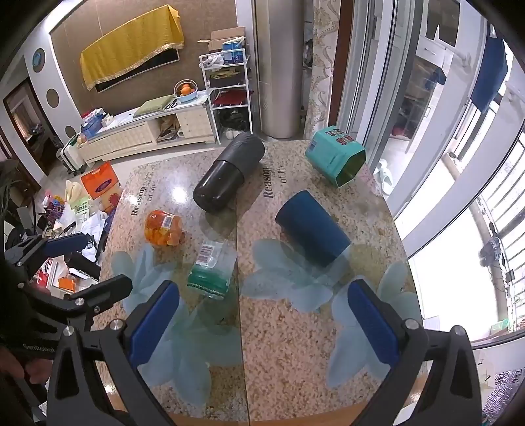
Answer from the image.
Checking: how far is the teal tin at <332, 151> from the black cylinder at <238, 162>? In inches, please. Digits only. 7.1
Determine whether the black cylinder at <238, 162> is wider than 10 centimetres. no
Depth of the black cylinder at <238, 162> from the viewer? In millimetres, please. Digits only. 370
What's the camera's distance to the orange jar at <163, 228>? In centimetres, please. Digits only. 31.5
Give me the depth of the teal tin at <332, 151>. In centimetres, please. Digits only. 34.9
